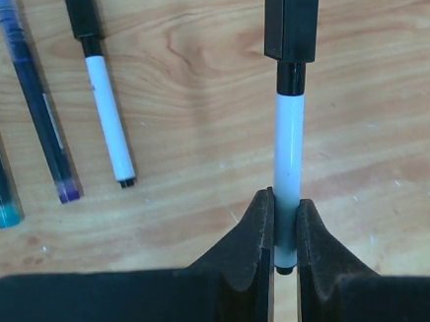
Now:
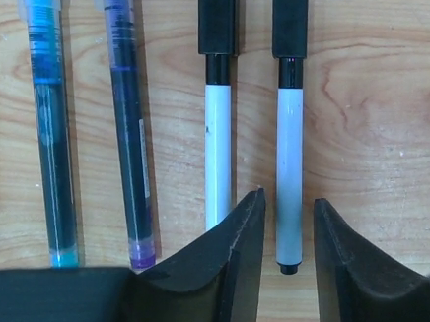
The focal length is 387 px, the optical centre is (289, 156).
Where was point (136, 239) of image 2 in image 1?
[60, 180]
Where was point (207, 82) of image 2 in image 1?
[86, 56]
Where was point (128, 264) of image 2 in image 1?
[59, 206]
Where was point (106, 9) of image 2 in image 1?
out of view
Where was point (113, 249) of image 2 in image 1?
[45, 198]
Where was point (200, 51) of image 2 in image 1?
[76, 36]
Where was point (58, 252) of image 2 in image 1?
[1, 210]
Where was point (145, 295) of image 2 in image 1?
on the gripper
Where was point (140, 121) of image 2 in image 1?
[44, 96]
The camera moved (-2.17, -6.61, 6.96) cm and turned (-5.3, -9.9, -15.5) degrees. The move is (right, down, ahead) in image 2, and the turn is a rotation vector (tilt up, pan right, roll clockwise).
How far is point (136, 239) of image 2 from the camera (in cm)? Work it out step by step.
Match in image 1: (60, 180)
Lens distortion: small
Corrected for the turn = (60, 180) rotated by (5.3, 9.9, 15.5) degrees = (147, 95)
Disparity in y = 95 - 239 = -144 px
Pixels from centre = 95 - 156 = -61 px
Depth = (focal length * move down - pixels from centre * move ahead) / disparity = (387 * (-6.61) - (-61) * 6.96) / (-144) = (-2558.07 - (-424.56)) / (-144) = -2133.51 / (-144) = 14.8 cm
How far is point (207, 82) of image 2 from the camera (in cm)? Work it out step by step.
Match in image 1: (86, 56)
Lens distortion: small
Corrected for the turn = (86, 56) rotated by (5.3, 9.9, 15.5) degrees = (196, -16)
Disparity in y = -16 - 82 = -98 px
Pixels from centre = -16 - 156 = -172 px
Depth = (focal length * move down - pixels from centre * move ahead) / disparity = (387 * (-6.61) - (-172) * 6.96) / (-98) = (-2558.07 - (-1197.12)) / (-98) = -1360.95 / (-98) = 13.9 cm
